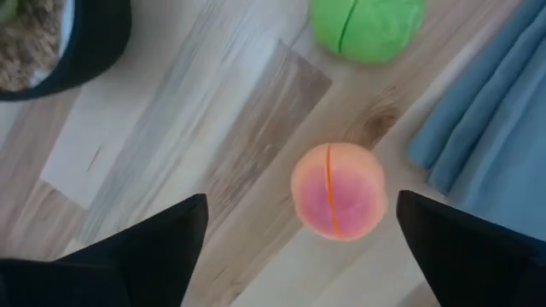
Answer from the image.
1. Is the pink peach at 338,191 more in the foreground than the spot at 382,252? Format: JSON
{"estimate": true}
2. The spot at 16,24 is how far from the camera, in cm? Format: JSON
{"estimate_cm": 11.1}
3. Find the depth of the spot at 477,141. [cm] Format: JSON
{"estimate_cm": 14.6}
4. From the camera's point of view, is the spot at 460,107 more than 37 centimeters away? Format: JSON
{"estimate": false}
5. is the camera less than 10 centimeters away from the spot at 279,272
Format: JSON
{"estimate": false}
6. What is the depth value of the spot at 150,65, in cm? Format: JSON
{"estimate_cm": 17.4}
